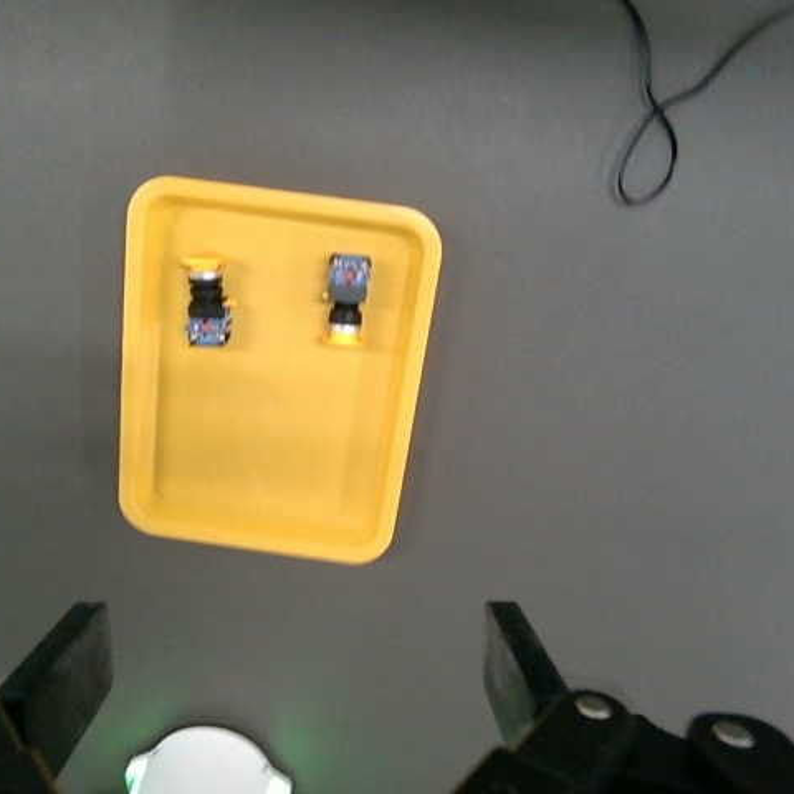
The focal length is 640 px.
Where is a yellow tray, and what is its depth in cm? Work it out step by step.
Location: (265, 442)
Edges: (240, 546), (290, 192)
Size in pixels = sqrt((290 - 240)^2 + (546 - 192)^2) = 358 px
Real size: about 33.5 cm
Depth = focal length * real size / size in pixels = 640 * 33.5 / 358 = 59.9 cm
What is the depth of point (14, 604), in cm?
69.4
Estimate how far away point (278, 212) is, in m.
0.541
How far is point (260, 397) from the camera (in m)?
0.608
